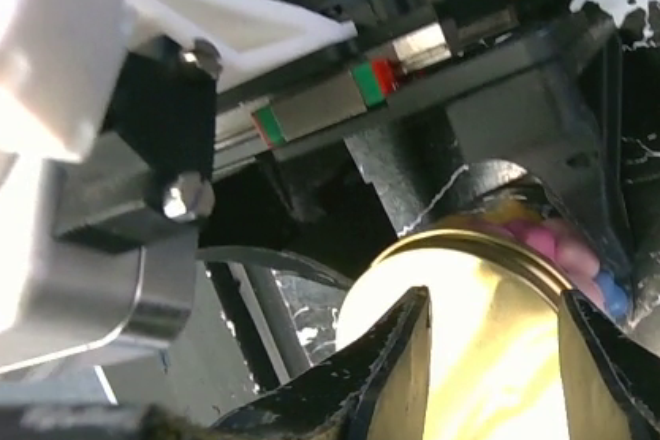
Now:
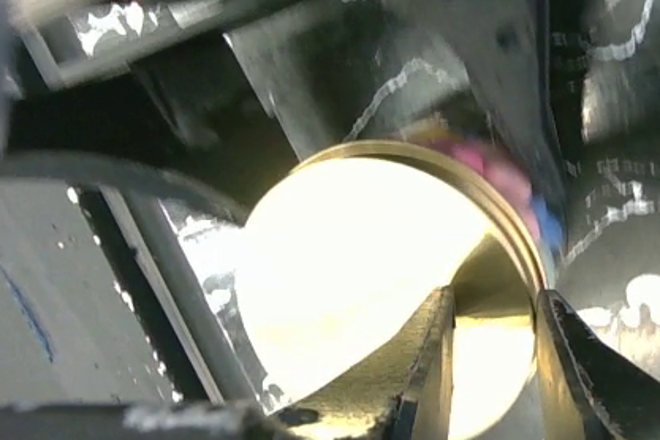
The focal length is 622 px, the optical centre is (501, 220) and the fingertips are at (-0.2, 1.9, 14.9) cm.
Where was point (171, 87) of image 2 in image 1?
[288, 173]
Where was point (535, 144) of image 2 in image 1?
[602, 232]
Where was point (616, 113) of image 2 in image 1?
out of view
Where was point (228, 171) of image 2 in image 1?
[333, 245]
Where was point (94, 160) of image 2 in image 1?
[226, 247]
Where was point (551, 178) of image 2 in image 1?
[618, 257]
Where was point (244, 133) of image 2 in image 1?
[346, 204]
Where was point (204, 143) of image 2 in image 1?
[314, 218]
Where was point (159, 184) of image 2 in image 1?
[275, 259]
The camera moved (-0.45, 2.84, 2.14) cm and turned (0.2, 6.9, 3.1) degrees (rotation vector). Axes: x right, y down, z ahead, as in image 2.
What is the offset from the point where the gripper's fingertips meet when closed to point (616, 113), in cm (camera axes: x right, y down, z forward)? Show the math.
Match in image 1: out of view, so can't triangulate
Depth by eye ≈ 19.4 cm
Right of the camera = (x − centre x) × depth ÷ focal length = (616 − 501) × 19.4 ÷ 622 = 3.6 cm
Down from the camera = (y − centre y) × depth ÷ focal length = (113 − 220) × 19.4 ÷ 622 = -3.3 cm
Offset = (right, down, depth) − fingertips = (3.6, -3.3, 19.4) − (-0.2, 1.9, 14.9) = (3.8, -5.2, 4.5) cm
Would closing now pinch that exact spot? no
